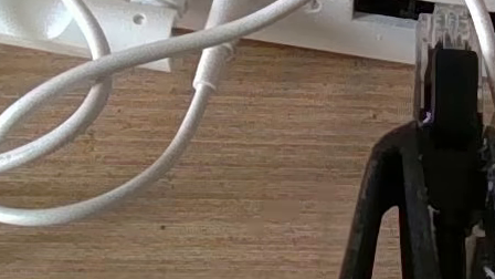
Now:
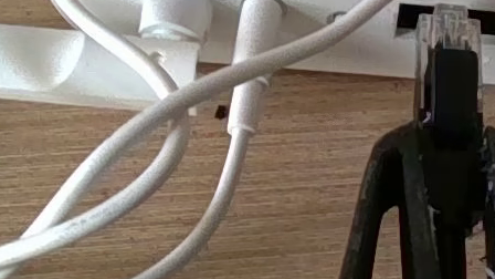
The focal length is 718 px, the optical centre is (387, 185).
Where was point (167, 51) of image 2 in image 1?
[148, 15]
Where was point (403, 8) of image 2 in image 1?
out of view
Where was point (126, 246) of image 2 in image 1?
[104, 180]
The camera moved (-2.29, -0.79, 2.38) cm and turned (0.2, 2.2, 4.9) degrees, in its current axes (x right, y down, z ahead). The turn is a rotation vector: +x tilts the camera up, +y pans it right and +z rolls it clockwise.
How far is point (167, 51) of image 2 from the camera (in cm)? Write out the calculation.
Match in image 1: (148, 15)
Lens distortion: small
With the camera's turn undone = (148, 15) rotated by (-0.2, -2.2, -4.9) degrees = (103, 38)
Shift in x = 103 - 167 = -64 px
Pixels from centre = 103 - 387 = -284 px
Depth = (focal length * move right - pixels from centre * move ahead) / shift = (718 * (-2.29) - (-284) * 2.38) / (-64) = (-1644.22 - (-675.92)) / (-64) = -968.3 / (-64) = 15.1 cm
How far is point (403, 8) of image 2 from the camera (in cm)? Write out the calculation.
Match in image 1: out of view, so can't triangulate
Estimated depth: about 16.6 cm
